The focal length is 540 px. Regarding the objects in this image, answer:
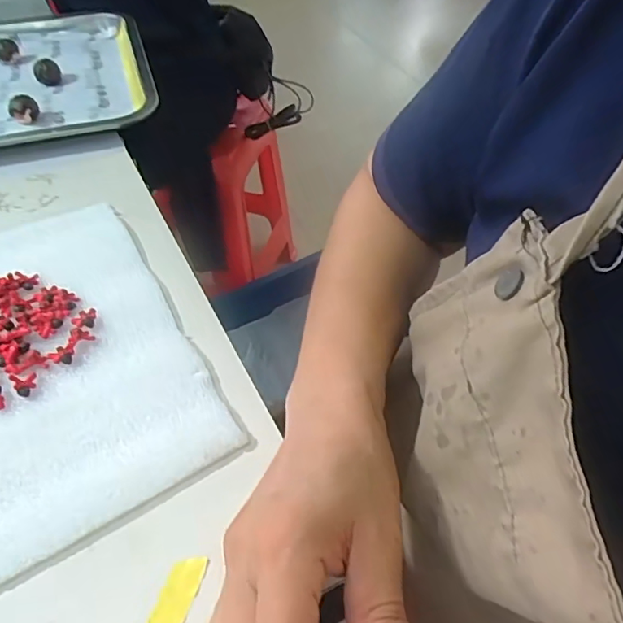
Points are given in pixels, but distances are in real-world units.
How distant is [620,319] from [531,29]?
115mm

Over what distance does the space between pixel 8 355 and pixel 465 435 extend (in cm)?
26.4

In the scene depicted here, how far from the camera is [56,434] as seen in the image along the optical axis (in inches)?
11.52

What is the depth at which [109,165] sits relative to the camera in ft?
1.57

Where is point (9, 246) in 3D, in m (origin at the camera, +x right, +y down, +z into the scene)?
(-0.220, -0.048, 0.390)

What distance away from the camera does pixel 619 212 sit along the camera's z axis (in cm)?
16.0

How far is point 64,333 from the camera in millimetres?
336

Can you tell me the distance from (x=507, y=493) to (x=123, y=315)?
25.7 centimetres

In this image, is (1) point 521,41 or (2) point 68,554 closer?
(1) point 521,41

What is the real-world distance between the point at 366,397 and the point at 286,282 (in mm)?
901

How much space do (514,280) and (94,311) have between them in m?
0.26

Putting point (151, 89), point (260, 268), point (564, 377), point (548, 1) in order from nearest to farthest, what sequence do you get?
point (564, 377)
point (548, 1)
point (151, 89)
point (260, 268)

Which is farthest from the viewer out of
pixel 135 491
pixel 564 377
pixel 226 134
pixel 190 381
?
pixel 226 134

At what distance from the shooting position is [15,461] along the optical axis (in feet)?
0.93

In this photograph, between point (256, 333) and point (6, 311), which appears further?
point (256, 333)

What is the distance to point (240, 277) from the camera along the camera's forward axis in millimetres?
1157

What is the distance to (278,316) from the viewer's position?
3.829 ft

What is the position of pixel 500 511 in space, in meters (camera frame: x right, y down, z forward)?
(0.065, 0.069, 0.187)

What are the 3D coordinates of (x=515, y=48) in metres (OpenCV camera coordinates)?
(0.081, -0.104, 0.216)

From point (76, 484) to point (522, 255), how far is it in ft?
0.78

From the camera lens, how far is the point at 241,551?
0.19 metres

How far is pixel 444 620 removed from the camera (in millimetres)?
273

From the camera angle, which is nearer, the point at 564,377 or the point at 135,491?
the point at 564,377
